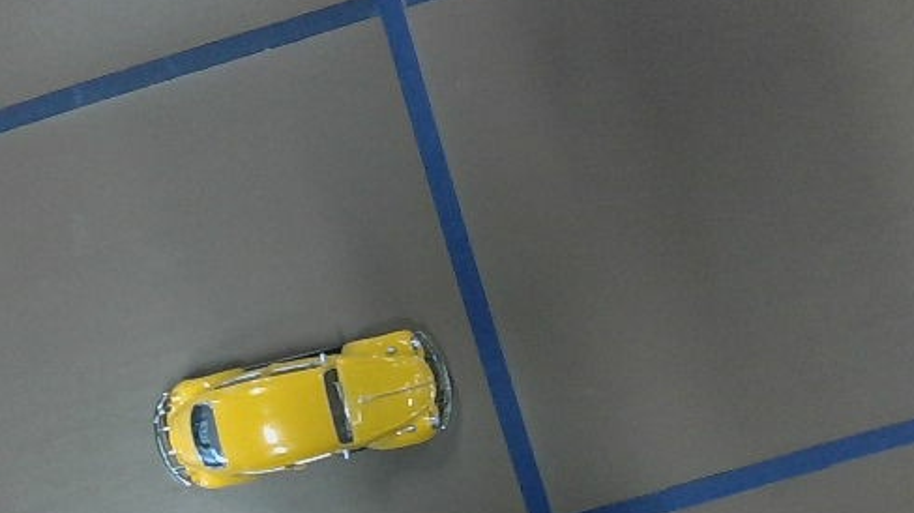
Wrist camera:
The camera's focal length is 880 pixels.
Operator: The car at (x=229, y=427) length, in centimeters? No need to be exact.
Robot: 13
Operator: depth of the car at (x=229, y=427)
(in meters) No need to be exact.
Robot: 0.37
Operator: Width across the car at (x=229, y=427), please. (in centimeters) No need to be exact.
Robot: 4
